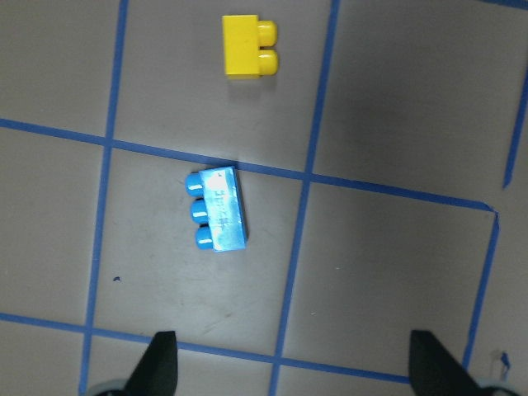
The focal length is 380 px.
Aligning the claw with the yellow block in the tool frame takes 36 millimetres left and 207 millimetres up.
The approach depth from the fingertips to the yellow block is about 277 millimetres.
